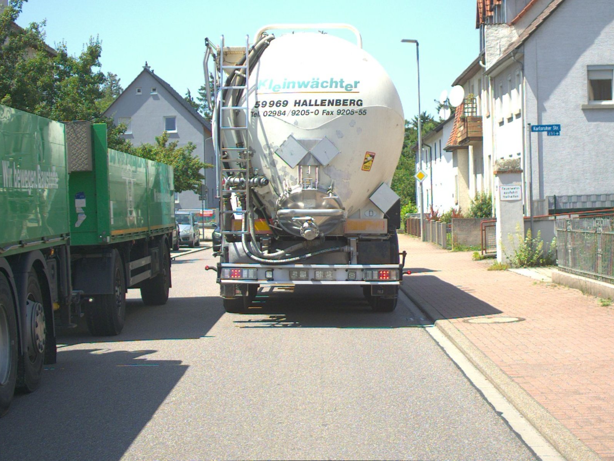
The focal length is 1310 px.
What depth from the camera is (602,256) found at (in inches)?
807

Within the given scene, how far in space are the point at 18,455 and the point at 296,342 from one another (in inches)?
268

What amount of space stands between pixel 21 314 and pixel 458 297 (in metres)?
11.8

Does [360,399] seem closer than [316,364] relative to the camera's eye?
Yes

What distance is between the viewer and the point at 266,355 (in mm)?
13361

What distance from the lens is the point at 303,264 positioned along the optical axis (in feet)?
53.0

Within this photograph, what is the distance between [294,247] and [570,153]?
29577 millimetres

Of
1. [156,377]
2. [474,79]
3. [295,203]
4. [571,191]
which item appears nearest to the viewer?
[156,377]

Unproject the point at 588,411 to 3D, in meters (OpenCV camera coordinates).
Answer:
(2.02, 1.29, 9.44)

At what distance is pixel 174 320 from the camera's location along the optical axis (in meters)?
17.9

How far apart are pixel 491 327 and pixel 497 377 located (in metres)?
4.08

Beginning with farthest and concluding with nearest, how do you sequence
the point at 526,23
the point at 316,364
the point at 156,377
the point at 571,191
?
the point at 526,23 > the point at 571,191 > the point at 316,364 > the point at 156,377

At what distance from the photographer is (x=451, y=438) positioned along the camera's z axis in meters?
8.66

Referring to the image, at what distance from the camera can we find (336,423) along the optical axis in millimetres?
9243

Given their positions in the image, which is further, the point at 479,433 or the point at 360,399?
the point at 360,399

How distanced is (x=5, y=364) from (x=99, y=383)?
209 centimetres

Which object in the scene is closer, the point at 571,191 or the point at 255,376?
the point at 255,376

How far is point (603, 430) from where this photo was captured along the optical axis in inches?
342

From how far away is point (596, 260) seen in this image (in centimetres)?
2095

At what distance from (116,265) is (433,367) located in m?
4.99

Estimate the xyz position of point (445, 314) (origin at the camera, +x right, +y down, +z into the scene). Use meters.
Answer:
(1.89, 1.13, 17.90)

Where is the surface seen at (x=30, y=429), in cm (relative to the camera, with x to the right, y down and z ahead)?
(-190, 136, 908)

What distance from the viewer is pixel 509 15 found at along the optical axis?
5711cm
